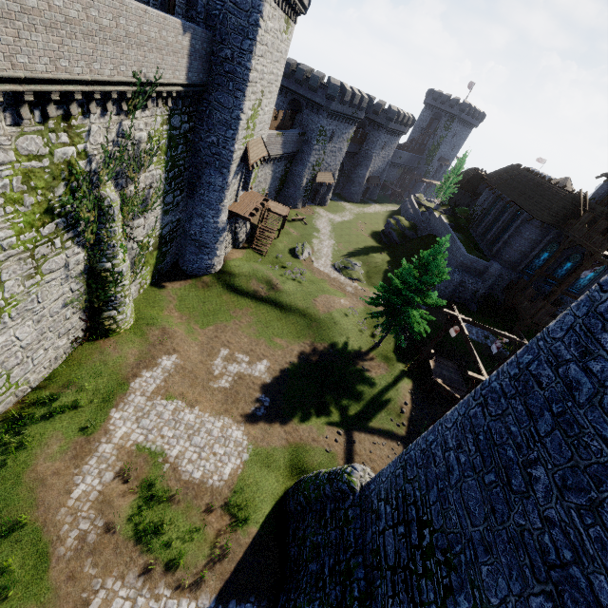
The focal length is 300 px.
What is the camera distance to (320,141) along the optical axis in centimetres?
4356

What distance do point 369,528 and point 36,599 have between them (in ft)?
36.8

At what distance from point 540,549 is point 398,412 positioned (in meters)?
17.6

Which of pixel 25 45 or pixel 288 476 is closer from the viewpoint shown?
pixel 25 45

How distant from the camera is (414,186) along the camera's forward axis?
79.0m

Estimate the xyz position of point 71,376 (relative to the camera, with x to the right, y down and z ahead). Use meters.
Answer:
(-12.14, 3.80, 15.88)

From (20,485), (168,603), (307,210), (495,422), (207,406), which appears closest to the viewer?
(495,422)

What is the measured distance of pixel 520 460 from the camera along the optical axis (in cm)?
600

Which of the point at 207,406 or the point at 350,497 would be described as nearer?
the point at 350,497

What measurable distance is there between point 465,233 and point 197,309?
37834mm

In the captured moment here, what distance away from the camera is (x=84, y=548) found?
446 inches

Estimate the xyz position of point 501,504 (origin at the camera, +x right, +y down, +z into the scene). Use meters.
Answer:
(3.91, 3.98, 6.03)

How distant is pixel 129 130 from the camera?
1428 centimetres

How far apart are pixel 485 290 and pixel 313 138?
99.5 feet

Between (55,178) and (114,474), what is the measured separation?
12.6m

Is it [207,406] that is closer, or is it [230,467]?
[230,467]

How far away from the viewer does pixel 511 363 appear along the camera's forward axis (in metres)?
7.16

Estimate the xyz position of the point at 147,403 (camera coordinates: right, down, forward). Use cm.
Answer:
(-845, 537, 1644)

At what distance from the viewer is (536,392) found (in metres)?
6.20

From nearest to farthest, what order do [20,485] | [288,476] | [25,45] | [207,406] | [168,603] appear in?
[25,45]
[168,603]
[20,485]
[288,476]
[207,406]

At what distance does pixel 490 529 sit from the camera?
19.8ft

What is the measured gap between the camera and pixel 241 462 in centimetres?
1591

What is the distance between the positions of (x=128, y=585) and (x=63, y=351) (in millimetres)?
11359
